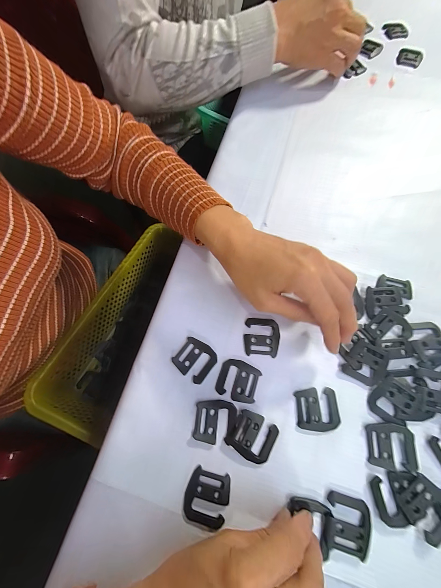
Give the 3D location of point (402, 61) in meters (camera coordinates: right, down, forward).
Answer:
(0.309, -0.394, 0.373)

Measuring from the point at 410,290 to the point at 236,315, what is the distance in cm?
19.2

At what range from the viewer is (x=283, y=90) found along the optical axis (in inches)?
13.94

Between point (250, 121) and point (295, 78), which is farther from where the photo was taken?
point (295, 78)

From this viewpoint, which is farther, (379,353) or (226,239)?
(379,353)

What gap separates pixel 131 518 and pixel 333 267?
0.890ft

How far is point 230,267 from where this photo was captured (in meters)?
0.193

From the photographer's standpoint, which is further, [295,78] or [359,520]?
[295,78]

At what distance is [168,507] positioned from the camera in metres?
0.190

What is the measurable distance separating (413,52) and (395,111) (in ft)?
0.478

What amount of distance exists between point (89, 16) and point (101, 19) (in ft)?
0.066

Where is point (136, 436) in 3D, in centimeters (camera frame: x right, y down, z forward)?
(-7.9, 13.4, 20.7)

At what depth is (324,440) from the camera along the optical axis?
201 mm

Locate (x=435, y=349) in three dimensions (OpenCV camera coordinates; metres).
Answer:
(0.211, 0.054, 0.216)

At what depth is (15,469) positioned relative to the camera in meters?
0.341

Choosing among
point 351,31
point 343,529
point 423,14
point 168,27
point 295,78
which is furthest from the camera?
point 423,14

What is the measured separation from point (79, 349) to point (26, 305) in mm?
206

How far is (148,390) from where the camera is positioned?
21.9 centimetres

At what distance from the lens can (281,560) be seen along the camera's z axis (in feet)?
0.452

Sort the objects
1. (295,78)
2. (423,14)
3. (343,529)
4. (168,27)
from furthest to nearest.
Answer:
1. (423,14)
2. (295,78)
3. (168,27)
4. (343,529)

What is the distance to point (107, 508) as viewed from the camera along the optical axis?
0.191 m

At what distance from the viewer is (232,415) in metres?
0.209

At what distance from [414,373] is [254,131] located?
1.171ft
